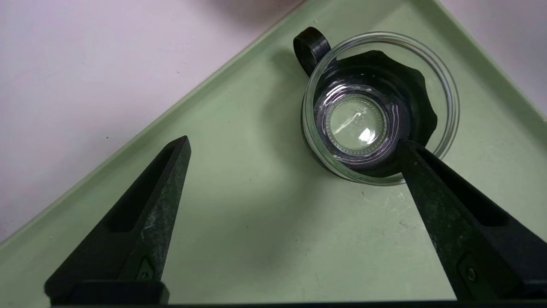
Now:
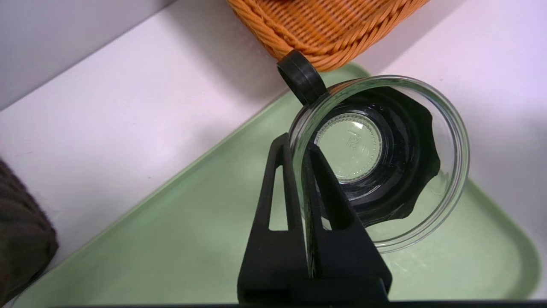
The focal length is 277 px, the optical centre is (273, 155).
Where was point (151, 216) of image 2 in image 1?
[113, 188]
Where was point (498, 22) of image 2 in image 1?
out of view
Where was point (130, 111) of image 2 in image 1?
[77, 46]
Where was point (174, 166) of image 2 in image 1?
[139, 120]
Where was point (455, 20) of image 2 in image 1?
out of view
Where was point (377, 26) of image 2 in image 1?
out of view
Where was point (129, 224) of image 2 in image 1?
[85, 198]
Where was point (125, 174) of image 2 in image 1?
[77, 132]
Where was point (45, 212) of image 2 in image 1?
out of view
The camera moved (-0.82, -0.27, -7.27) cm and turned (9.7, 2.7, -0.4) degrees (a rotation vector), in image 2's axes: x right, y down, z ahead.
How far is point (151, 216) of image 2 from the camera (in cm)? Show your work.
Same point in image 1: (113, 188)
Lens distortion: small
With the camera's turn undone = (113, 188) rotated by (-9.7, -2.7, 0.4) degrees = (88, 238)
Parallax in x = 88 - 151 = -63 px
Pixels from centre = 88 - 273 = -185 px
Depth = (focal length × move right - pixels from centre × move ahead) / parallax = (277 × (-0.82) - (-185) × (-7.27)) / (-63) = (-227.14 - 1344.95) / (-63) = -1572.09 / (-63) = 25.0 cm
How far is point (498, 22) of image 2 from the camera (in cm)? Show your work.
Same point in image 1: out of view, so can't triangulate
Depth ≈ 31.2 cm
